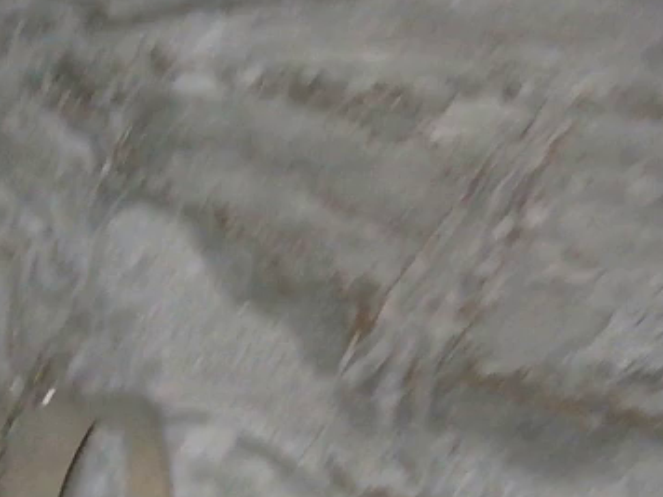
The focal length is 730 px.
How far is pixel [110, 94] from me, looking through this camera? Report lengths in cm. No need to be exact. It's roughly 47 cm from the lens.
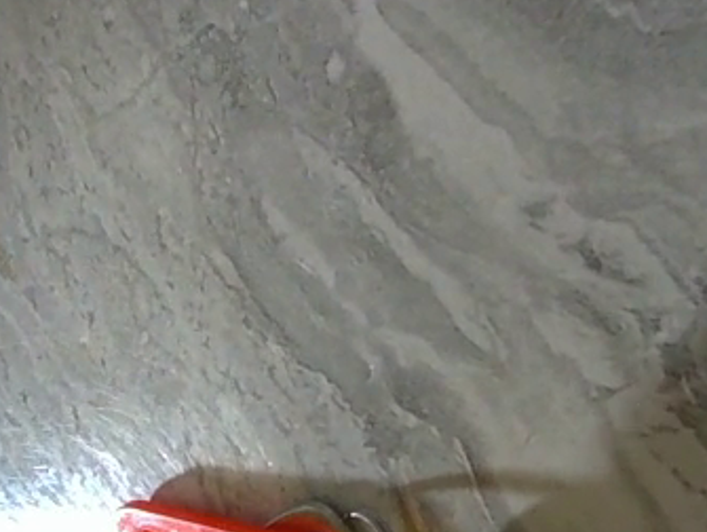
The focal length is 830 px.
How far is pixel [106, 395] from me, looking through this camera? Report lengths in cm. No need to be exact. It's roughly 13 cm from the lens.
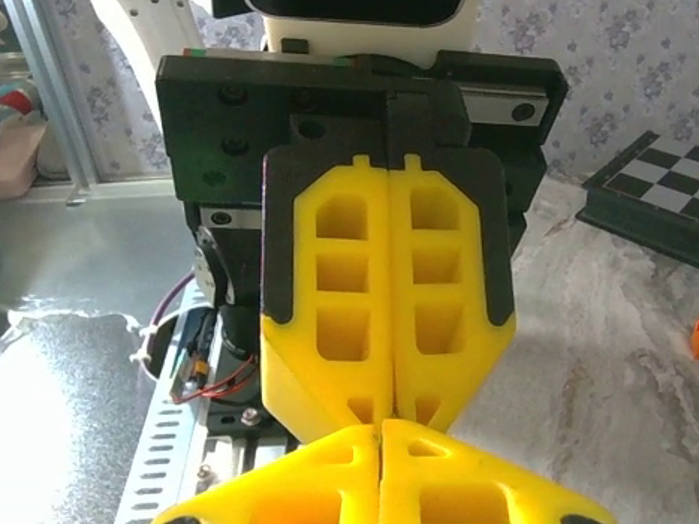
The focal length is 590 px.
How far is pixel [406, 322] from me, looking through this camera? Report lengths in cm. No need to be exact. It's roughly 11 cm from the lens.
